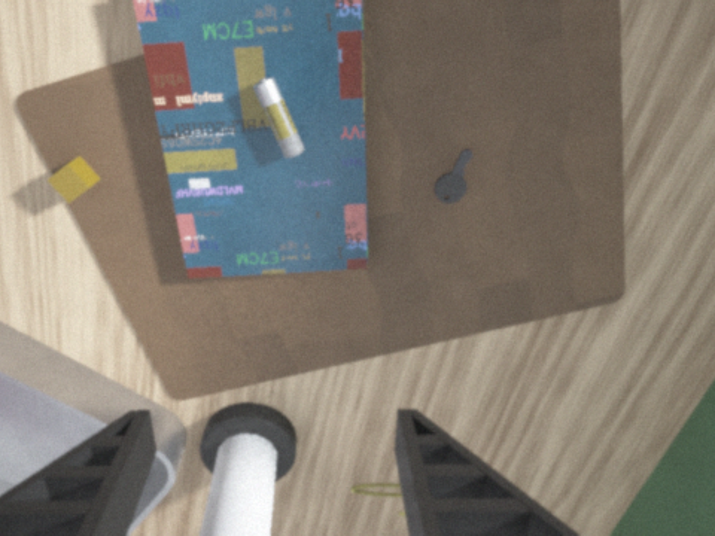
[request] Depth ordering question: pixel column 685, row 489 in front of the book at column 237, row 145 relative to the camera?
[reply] no
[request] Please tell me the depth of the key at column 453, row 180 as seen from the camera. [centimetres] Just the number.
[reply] 39.0
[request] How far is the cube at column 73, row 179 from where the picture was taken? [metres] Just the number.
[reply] 0.352
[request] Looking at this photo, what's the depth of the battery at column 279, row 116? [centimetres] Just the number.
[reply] 33.4
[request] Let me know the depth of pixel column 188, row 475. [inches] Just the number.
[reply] 20.4
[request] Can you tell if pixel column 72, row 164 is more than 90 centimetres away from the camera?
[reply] no
